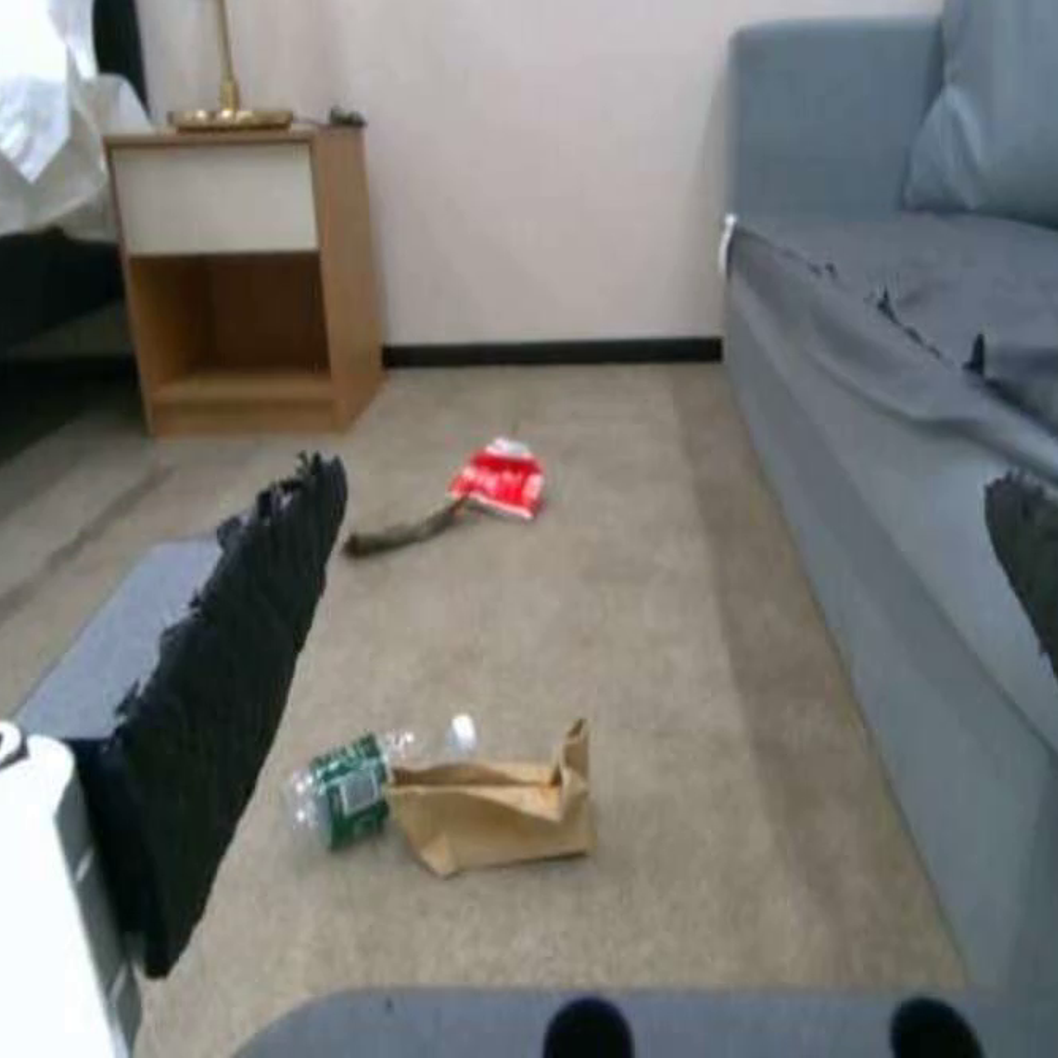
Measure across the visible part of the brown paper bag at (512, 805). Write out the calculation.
Physical span ≈ 16.0 cm
Edge pixels: (406, 835), (588, 785)
Span in the image = √((588 − 406)² + (835 − 785)²) = 189 px
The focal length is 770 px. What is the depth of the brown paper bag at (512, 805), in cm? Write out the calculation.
Depth = focal length × physical span / span in the image = 770 × 16.0 / 189 = 65.2 cm
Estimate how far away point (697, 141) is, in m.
1.76
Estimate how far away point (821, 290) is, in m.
0.91
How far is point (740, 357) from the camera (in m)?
1.39
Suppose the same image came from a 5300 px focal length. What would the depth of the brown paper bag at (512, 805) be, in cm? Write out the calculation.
Depth = focal length × physical span / span in the image = 5300 × 16.0 / 189 = 448.7 cm
